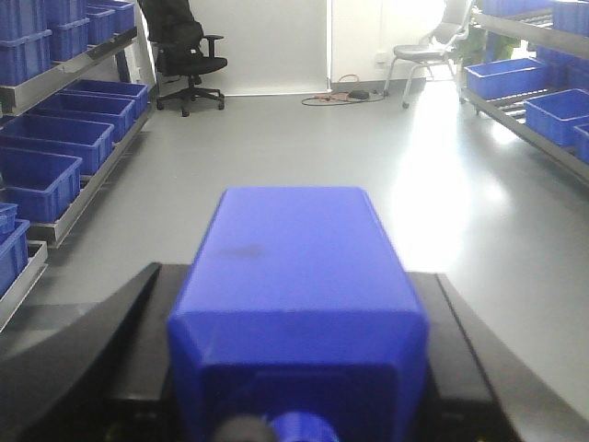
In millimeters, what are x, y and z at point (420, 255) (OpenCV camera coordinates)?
(560, 224, 1860)

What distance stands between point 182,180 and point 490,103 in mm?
2057

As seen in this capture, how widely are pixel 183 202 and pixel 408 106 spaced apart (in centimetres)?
220.2

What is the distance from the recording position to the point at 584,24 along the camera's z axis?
2.037 meters

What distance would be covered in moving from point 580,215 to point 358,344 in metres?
2.399

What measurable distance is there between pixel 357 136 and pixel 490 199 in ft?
3.735

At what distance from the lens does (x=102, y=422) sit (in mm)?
74

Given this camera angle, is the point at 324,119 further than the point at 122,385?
Yes

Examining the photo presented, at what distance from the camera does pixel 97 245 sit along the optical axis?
206.5 centimetres

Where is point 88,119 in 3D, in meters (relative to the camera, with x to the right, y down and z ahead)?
(-1.109, -0.466, 2.611)

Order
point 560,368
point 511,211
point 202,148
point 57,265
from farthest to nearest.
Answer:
point 202,148 > point 511,211 > point 57,265 > point 560,368

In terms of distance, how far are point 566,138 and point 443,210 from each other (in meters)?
0.692

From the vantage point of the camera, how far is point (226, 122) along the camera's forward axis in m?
3.614

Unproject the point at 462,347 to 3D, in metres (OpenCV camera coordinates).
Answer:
(0.032, 0.026, 0.082)

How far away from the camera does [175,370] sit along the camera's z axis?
75mm

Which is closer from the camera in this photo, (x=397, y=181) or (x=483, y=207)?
(x=483, y=207)

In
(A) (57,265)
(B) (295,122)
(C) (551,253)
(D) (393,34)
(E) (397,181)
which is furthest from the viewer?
(D) (393,34)

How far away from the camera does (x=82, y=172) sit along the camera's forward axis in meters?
2.218

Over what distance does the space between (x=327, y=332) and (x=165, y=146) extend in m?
3.237

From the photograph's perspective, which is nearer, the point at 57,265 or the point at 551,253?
the point at 551,253

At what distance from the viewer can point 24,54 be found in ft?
5.605

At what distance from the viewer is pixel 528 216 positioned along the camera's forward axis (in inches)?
82.08

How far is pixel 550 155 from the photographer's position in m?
2.325
